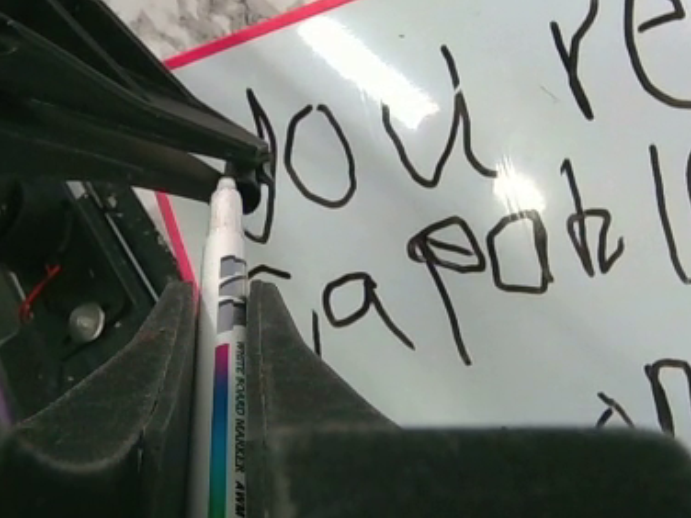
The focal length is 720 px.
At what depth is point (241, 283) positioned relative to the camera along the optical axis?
145mm

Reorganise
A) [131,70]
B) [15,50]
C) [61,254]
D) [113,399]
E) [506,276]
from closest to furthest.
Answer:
[113,399] → [15,50] → [131,70] → [506,276] → [61,254]

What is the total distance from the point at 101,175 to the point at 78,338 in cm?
35.1

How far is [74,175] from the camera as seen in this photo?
0.19 metres

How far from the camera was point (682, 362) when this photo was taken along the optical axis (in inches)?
12.55

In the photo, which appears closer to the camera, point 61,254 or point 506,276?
point 506,276

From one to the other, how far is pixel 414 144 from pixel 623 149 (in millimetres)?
84

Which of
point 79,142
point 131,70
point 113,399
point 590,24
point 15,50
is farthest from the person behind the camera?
point 590,24

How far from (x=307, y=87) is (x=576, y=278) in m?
0.14

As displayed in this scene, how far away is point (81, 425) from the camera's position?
0.08m

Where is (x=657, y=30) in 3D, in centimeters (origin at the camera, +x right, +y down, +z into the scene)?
(12.2, -9.0, 29.1)

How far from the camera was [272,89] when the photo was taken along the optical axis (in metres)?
0.32

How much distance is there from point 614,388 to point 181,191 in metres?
0.21

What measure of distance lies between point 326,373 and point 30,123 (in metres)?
0.12

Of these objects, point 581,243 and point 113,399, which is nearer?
point 113,399

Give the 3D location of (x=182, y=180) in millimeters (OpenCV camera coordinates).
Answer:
(-46, -22, 200)

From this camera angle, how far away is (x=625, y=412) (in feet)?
1.07

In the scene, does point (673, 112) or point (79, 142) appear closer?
point (79, 142)

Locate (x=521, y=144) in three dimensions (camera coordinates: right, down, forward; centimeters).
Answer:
(7.3, -4.8, 30.9)

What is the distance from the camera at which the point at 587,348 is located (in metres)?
0.32

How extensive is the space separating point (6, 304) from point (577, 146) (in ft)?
1.43

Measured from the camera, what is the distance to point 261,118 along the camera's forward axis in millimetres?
325

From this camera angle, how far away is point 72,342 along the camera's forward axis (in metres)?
0.51
